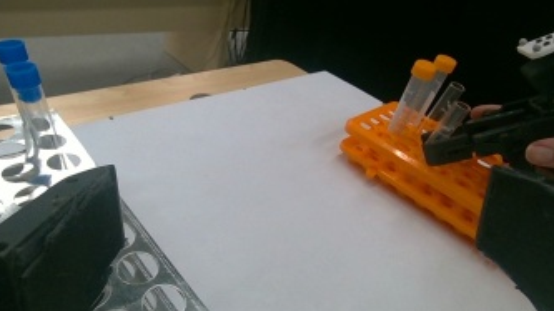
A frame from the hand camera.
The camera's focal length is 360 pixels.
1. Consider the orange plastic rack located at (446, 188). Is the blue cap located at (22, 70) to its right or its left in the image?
left
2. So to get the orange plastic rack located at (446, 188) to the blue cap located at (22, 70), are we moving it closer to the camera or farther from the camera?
closer
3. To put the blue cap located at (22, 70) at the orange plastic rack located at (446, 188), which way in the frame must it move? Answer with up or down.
down
